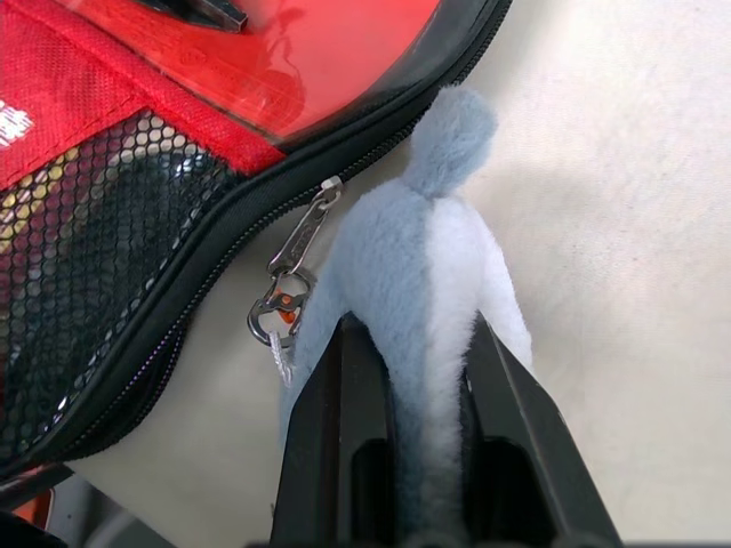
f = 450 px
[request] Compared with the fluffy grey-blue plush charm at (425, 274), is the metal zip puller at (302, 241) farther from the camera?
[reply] Yep
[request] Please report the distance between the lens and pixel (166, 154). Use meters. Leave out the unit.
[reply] 0.109
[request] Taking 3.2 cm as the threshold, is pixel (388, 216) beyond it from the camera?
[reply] Yep
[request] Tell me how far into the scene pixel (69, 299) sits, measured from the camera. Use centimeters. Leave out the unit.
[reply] 10.5
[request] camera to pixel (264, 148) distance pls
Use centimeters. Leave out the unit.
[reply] 10.4
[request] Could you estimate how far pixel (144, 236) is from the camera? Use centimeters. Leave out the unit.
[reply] 10.6
